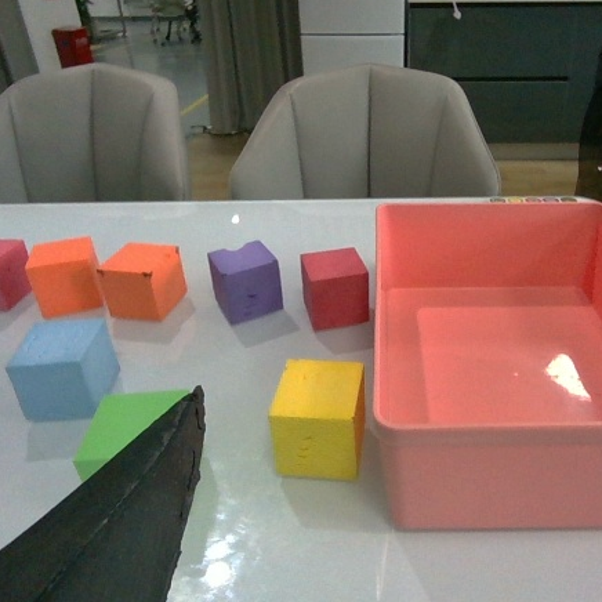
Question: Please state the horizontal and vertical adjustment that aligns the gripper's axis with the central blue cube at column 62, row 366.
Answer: left: 9.8 in and down: 8.2 in

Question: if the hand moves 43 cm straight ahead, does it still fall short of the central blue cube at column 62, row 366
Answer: no

